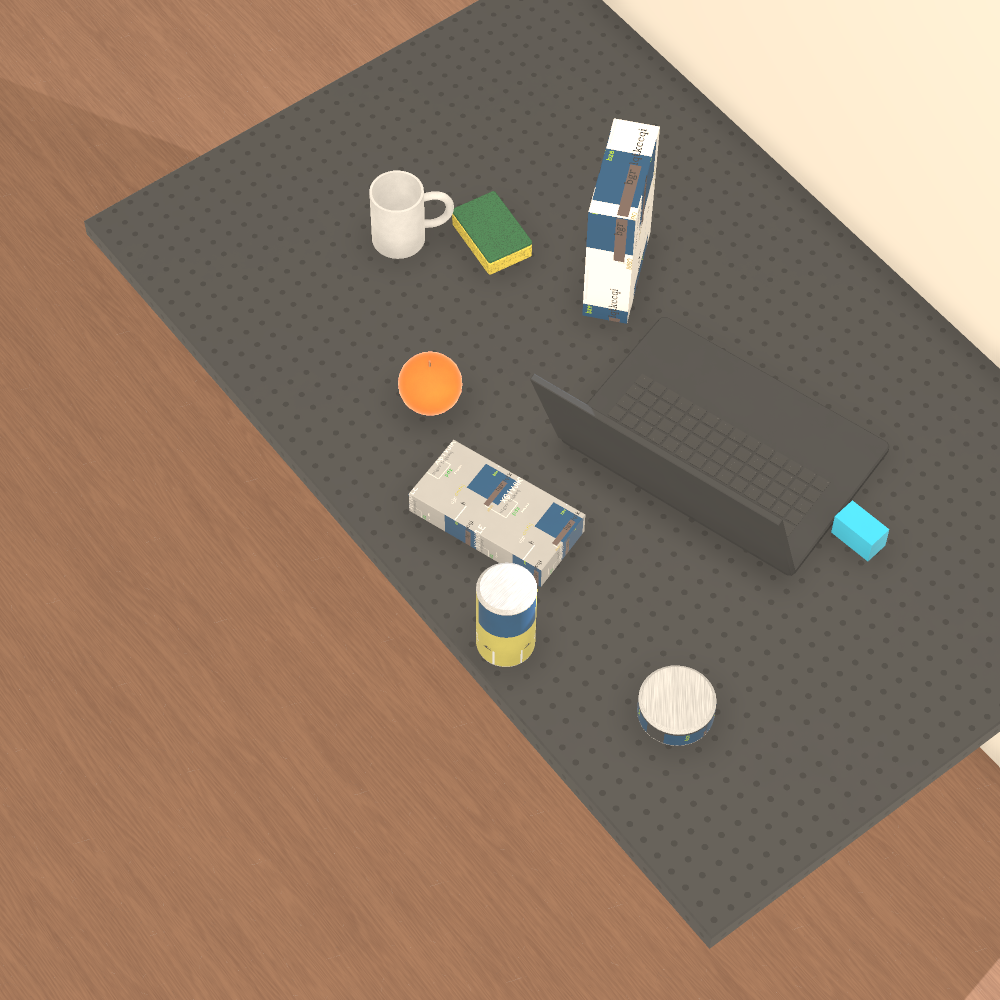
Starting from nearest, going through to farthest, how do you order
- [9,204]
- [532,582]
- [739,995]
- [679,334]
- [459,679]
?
[532,582] → [679,334] → [739,995] → [459,679] → [9,204]

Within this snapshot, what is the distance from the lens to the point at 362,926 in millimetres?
3450

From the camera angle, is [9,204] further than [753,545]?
Yes

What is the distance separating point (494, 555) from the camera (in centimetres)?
287.1

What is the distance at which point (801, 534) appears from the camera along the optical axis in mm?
2888

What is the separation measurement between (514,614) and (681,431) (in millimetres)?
383

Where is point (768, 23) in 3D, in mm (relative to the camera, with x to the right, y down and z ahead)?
(324, -575, 3047)

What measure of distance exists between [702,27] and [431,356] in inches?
23.17

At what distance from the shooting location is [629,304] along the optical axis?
9.983 ft

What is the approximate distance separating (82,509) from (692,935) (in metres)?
1.126

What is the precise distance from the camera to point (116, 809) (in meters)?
3.542

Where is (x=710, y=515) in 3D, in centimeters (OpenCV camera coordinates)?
(23.6, 1.7, 283.7)

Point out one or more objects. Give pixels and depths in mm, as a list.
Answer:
- block [860,530]: 2865 mm
- can [676,705]: 2741 mm

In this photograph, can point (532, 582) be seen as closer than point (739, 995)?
Yes

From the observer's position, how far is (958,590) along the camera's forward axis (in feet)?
9.394

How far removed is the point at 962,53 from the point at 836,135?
1.044 feet

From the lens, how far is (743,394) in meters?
2.994

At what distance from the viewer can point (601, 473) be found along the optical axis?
9.665ft
